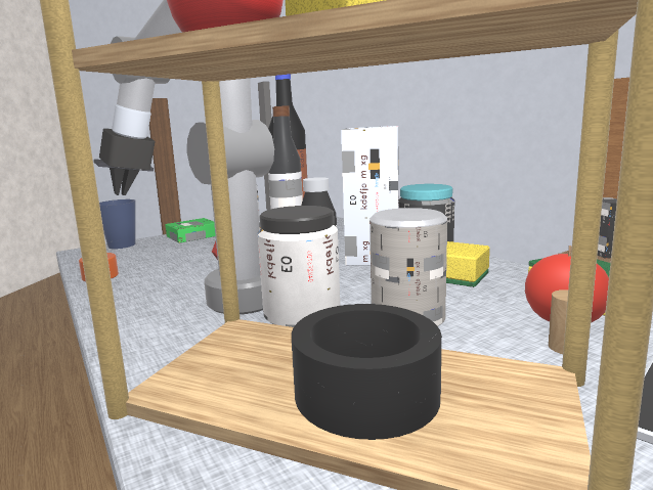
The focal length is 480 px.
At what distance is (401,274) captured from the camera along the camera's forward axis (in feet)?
1.467

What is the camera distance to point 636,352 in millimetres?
202

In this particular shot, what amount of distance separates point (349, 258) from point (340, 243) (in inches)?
4.86

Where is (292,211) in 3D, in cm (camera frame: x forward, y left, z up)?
(48.7, 3.6, 3.5)

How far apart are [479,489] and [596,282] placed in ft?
0.844

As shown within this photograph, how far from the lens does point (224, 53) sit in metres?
0.262

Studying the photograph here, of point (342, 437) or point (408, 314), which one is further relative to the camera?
point (408, 314)

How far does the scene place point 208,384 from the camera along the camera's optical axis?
364mm

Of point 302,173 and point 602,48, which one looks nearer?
point 602,48

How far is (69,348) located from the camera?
8.174 ft

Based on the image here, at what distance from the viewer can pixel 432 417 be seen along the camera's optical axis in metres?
0.316

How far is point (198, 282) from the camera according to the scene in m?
0.631

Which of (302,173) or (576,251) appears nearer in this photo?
(576,251)

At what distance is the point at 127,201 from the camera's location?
85.7 centimetres

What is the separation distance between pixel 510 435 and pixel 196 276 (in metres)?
0.468

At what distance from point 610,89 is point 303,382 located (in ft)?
0.901

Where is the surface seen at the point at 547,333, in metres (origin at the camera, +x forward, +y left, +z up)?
(0.455, -0.203, -0.082)
